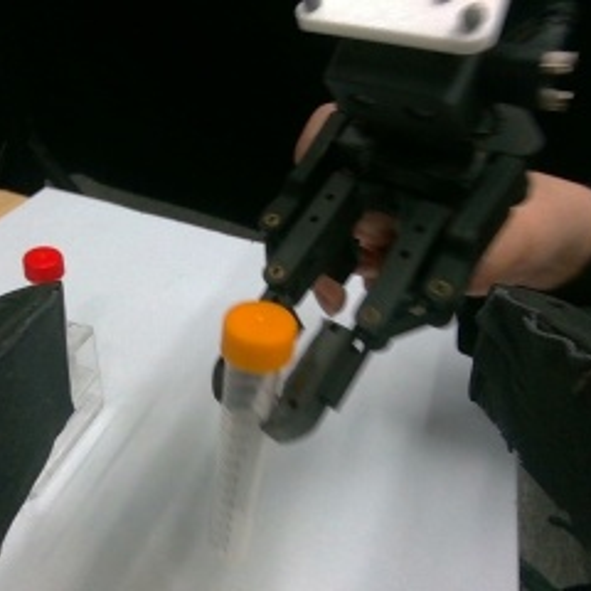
[request] Need depth of the chunky orange screw cap at (259, 336) from the camera. (in inches)
[reply] 6 in
